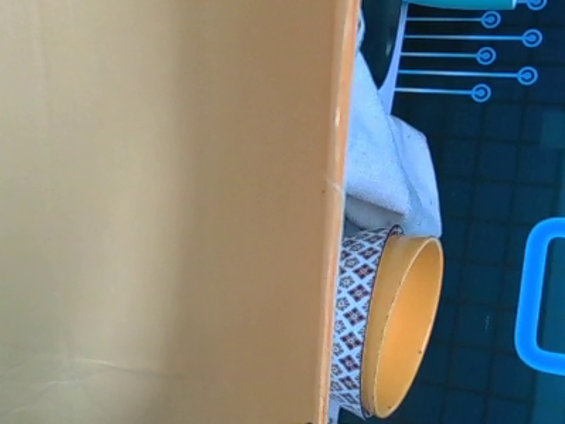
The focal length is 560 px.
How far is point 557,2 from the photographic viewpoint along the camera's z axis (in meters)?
0.509

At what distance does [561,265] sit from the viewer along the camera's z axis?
1.509 feet

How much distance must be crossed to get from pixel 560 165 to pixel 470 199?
0.267 feet

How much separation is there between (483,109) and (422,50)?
0.282 feet

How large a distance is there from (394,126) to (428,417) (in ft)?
0.828

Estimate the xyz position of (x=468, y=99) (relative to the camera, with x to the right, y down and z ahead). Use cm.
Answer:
(17.4, -10.5, 51.8)

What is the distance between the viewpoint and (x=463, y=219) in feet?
1.629

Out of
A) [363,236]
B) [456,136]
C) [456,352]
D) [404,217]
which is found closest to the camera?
[363,236]

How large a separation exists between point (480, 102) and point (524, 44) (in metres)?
0.066

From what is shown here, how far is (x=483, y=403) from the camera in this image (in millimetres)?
457

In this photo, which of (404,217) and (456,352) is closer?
(404,217)

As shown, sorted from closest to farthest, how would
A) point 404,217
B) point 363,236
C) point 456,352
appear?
1. point 363,236
2. point 404,217
3. point 456,352

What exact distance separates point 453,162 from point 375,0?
17.6 centimetres

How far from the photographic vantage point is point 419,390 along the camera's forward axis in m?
0.477

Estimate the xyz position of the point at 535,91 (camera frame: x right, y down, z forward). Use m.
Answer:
(0.231, -0.109, 0.499)

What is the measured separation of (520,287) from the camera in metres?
0.468

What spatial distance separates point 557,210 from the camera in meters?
0.471

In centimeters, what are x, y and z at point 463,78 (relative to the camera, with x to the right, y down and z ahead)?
(17.2, -12.6, 52.4)

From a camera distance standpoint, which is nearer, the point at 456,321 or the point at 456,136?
the point at 456,321

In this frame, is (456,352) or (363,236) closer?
(363,236)

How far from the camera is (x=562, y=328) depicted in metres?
0.449

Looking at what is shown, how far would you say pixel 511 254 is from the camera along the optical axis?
0.476 metres

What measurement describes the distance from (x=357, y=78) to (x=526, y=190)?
0.767 ft
